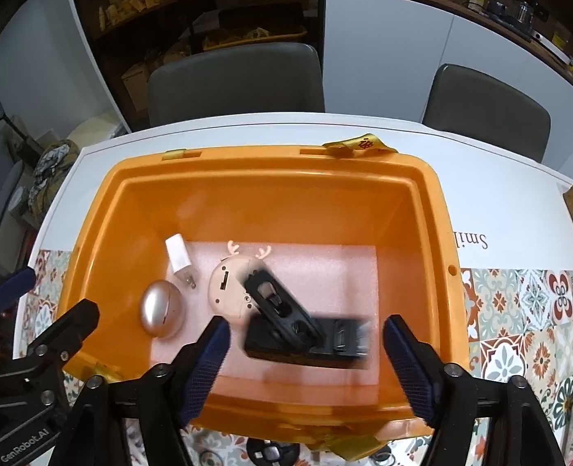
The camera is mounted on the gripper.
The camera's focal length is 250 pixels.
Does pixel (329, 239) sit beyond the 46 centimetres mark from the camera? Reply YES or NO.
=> NO
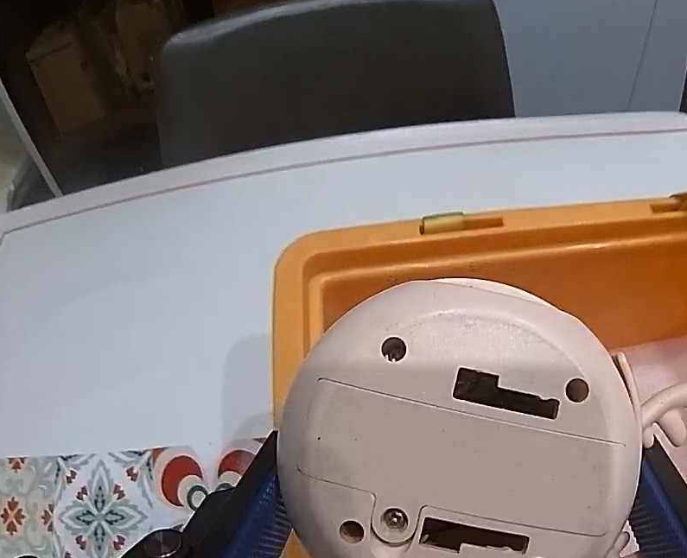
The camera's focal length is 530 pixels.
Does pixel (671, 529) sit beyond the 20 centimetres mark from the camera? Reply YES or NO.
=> NO
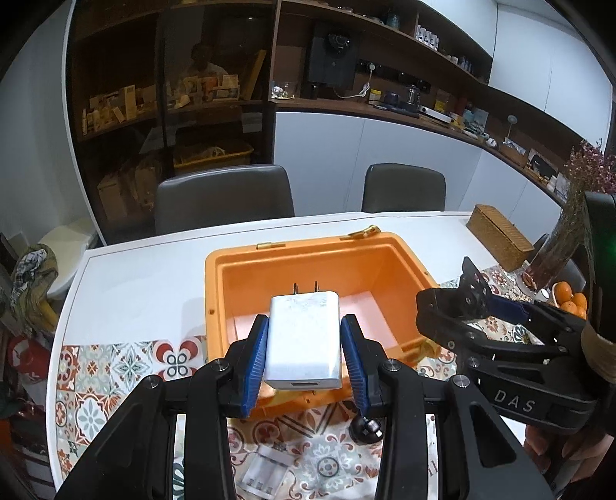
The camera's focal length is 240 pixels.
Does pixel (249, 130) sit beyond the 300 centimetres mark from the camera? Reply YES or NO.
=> NO
